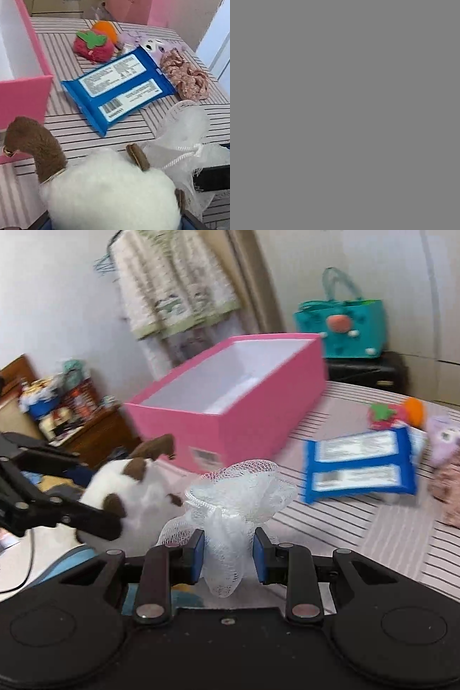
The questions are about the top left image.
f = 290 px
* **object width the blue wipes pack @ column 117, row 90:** 7.4 cm
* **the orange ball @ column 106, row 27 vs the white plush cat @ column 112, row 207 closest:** the white plush cat
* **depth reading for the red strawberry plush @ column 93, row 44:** 41.7 cm
